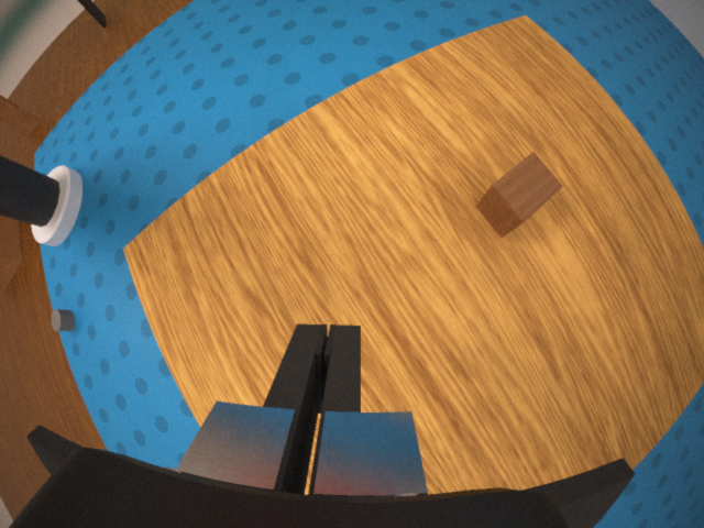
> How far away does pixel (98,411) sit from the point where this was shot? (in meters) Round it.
Looks like 0.21 m.
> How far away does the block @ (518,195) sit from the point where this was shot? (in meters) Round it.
Looks like 0.16 m.
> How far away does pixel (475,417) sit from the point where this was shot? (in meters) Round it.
Looks like 0.18 m.
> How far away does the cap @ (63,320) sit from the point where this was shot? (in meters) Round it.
Looks like 0.21 m.
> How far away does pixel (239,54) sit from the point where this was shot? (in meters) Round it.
Looks like 0.25 m.
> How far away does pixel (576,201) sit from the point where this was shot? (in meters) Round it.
Looks like 0.19 m.
